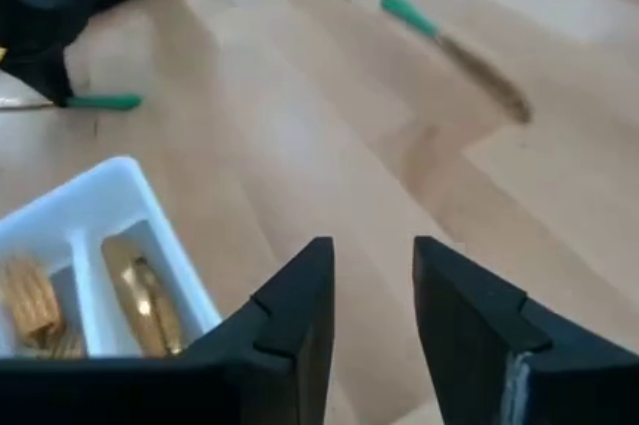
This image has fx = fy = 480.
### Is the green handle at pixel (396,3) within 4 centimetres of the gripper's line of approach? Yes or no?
no

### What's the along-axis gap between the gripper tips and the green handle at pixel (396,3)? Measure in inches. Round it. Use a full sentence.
Counting only the direction the gripper points, the green handle at pixel (396,3) is ahead of the jaw tips by 16 inches.

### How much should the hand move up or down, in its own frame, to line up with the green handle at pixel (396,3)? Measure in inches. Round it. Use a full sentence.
For the arm to point straight at the green handle at pixel (396,3), its up/down shift in the gripper frame is 2 inches up.

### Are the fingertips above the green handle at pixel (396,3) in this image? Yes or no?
No.

